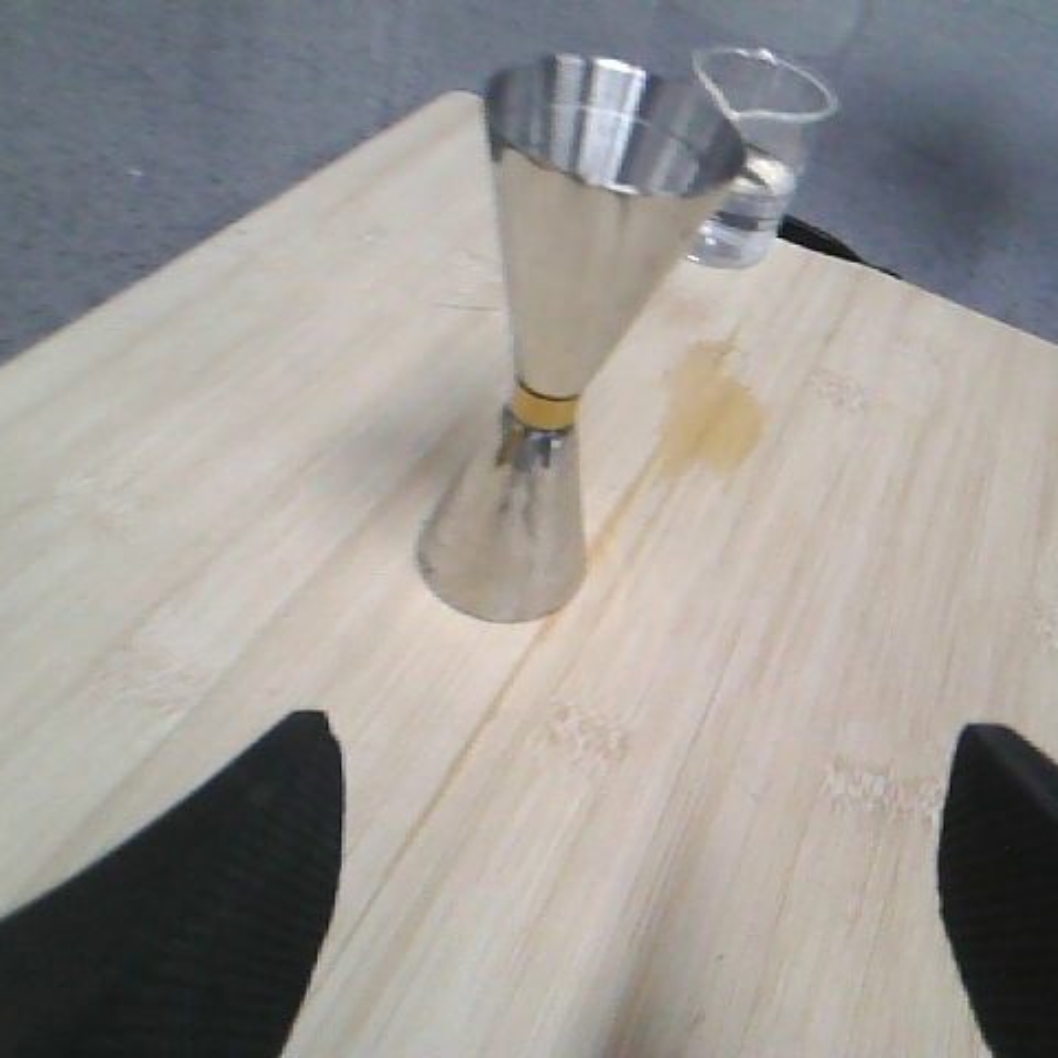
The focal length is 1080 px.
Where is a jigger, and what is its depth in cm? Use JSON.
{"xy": [616, 159], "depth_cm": 21.2}
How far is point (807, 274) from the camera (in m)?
0.402
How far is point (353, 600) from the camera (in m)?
0.245
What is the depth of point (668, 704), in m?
0.248
